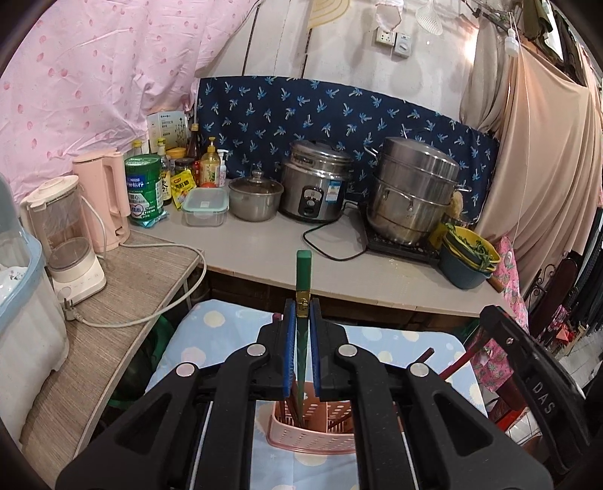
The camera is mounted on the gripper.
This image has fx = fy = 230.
1. Estimate the distance from the camera to the pink utensil basket at (x=313, y=434). Measure in cm.
about 18.1 cm
2. Depth-wise, pixel (x=273, y=187) or pixel (x=370, y=161): which comes first?
pixel (x=273, y=187)
3. Does the gap between the lens and pixel (x=321, y=414) exceed 15 cm? True or false?
true
4. Range to pixel (x=358, y=359), in cm?
about 7.0 cm
5. What is the distance between the camera and pixel (x=272, y=100), in cm?
about 83.9 cm
6. Please estimate how far pixel (x=390, y=303) lies from the pink utensil basket at (x=313, y=434). Measure in cm.
about 41.6 cm
7. Let me know the depth of pixel (x=390, y=303). Measure in cm.
about 53.8 cm
8. Quick one: depth of pixel (x=289, y=290), in cm?
about 61.7 cm
